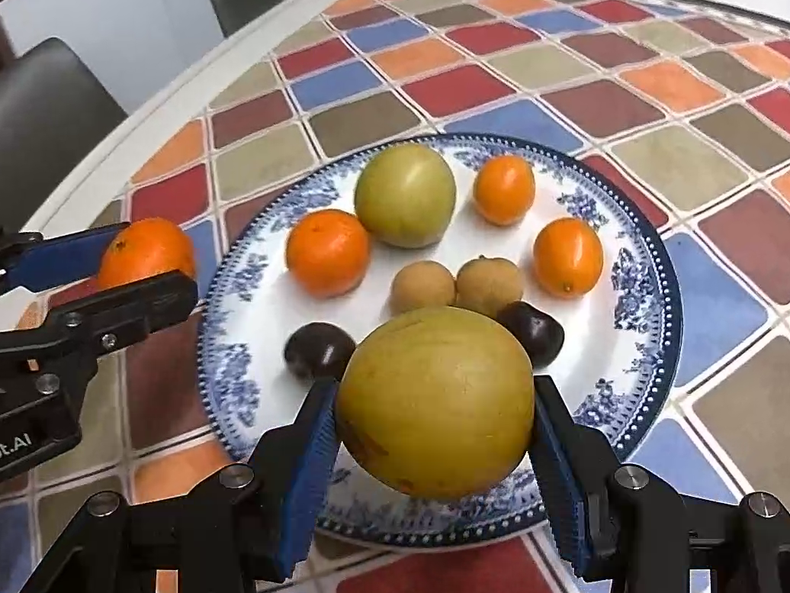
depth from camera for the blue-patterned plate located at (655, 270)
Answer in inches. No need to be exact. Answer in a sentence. Relative to the camera, the blue-patterned plate located at (655, 270) sits at a depth of 8 in.
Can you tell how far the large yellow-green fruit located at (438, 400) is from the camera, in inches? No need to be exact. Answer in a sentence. The camera sees the large yellow-green fruit located at (438, 400) at a depth of 4 in.
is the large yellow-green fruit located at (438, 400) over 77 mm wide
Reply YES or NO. NO
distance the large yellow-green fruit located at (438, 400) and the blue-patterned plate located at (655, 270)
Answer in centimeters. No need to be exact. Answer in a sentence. The distance separating the large yellow-green fruit located at (438, 400) and the blue-patterned plate located at (655, 270) is roughly 14 cm.
